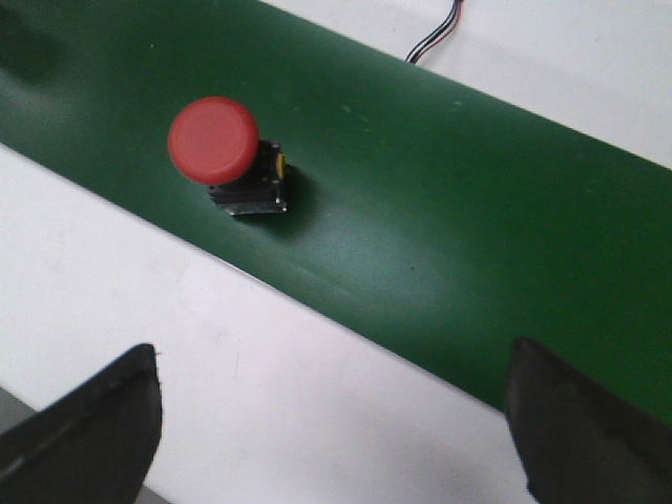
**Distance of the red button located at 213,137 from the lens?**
About 21.1 centimetres.

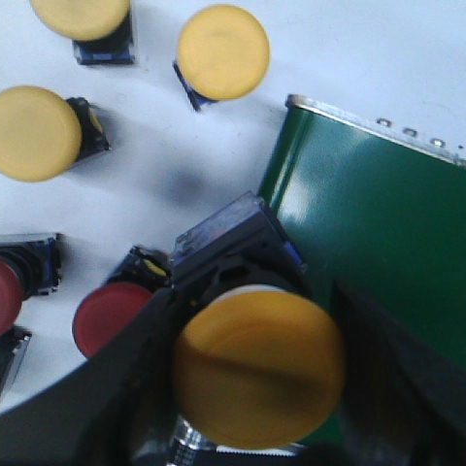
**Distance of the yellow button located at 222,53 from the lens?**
About 19.6 centimetres.

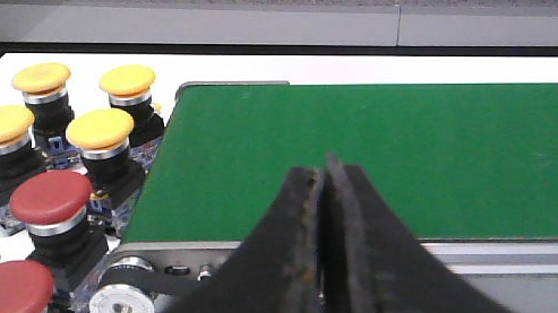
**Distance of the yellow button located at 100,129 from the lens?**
About 33.8 centimetres.

